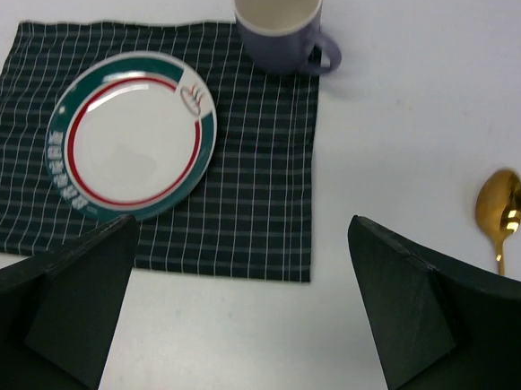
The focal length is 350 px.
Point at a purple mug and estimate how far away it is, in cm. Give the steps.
Pixel: (280, 13)
Endpoints: (240, 34), (321, 10)
Size in pixels = √((321 - 240)² + (34 - 10)²) = 84 px
Actual size ≈ 7.6 cm
Distance = focal length × actual size / size in pixels = 350 × 7.6 / 84 = 31.7 cm
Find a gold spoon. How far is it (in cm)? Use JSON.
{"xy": [499, 211], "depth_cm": 31.8}
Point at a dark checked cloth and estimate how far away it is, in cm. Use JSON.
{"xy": [262, 193], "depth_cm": 37.2}
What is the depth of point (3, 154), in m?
0.425
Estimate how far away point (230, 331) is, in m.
0.347
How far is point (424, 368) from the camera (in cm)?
8.5
